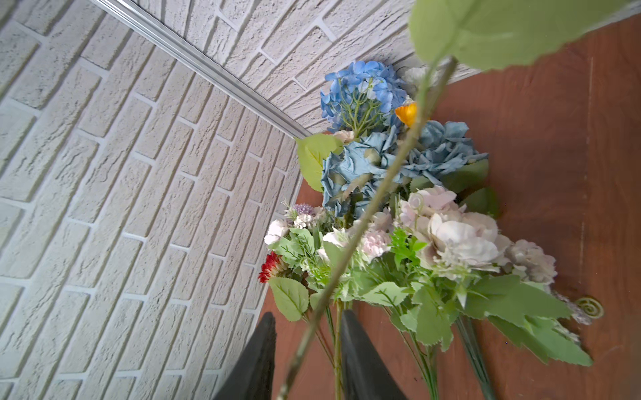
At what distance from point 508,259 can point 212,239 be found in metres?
0.57

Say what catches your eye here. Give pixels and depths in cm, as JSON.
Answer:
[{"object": "blue hydrangea", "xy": [361, 93], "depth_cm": 40.5}]

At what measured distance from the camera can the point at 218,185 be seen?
59.5cm

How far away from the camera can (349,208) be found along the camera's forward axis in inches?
14.74

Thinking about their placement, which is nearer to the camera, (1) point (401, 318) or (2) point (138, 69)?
(1) point (401, 318)

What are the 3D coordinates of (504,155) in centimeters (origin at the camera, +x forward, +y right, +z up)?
(27.5, 24.2, 4.5)

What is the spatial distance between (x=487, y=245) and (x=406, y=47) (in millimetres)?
345

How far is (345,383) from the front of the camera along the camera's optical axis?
87mm

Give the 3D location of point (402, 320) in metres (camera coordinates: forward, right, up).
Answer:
(0.220, 0.093, -0.116)

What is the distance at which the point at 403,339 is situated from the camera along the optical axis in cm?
28.8

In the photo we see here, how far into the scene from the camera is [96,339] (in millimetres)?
453

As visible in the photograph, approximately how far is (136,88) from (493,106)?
668mm

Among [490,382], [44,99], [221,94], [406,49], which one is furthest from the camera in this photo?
[221,94]

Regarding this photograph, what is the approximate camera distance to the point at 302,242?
1.380 ft

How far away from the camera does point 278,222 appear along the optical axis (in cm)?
42.9

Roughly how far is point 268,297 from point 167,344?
0.25 m

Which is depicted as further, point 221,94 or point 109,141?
point 221,94

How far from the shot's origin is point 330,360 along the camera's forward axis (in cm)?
35.9
